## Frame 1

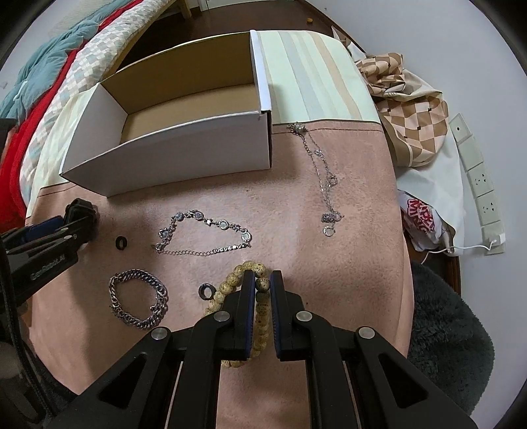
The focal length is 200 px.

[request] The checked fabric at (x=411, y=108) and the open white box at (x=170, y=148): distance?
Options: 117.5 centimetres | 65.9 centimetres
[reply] 65.9 centimetres
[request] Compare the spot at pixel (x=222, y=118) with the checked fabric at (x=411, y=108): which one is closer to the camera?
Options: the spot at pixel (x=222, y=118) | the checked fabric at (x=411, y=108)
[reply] the spot at pixel (x=222, y=118)
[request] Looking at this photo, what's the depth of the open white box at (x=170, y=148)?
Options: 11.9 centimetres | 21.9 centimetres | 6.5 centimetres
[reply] 11.9 centimetres
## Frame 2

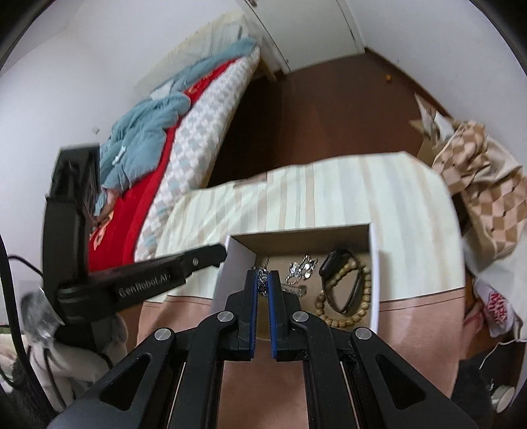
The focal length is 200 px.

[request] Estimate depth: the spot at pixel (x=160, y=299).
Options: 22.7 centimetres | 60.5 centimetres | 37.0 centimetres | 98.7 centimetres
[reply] 37.0 centimetres
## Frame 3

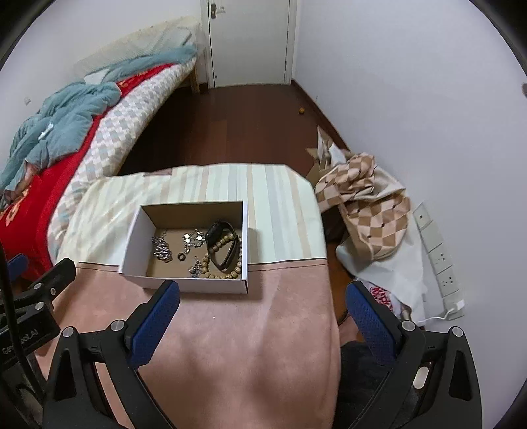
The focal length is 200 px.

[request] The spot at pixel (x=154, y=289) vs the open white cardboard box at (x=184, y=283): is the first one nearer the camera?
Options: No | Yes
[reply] No
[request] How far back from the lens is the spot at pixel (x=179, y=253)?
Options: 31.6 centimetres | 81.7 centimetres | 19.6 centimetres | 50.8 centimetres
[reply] 31.6 centimetres
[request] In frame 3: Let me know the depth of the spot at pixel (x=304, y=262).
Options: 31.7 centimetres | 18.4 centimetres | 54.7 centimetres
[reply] 31.7 centimetres
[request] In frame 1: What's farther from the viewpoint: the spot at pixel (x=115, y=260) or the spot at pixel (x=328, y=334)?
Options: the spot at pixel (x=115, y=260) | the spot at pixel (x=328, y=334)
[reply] the spot at pixel (x=115, y=260)
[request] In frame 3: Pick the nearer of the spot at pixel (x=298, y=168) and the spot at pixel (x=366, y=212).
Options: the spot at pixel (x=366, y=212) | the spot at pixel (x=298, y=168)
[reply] the spot at pixel (x=366, y=212)
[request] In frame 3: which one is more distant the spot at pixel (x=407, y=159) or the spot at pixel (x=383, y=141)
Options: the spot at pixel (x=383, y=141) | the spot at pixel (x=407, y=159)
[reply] the spot at pixel (x=383, y=141)
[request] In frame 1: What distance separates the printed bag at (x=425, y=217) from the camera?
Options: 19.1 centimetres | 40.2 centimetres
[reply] 40.2 centimetres
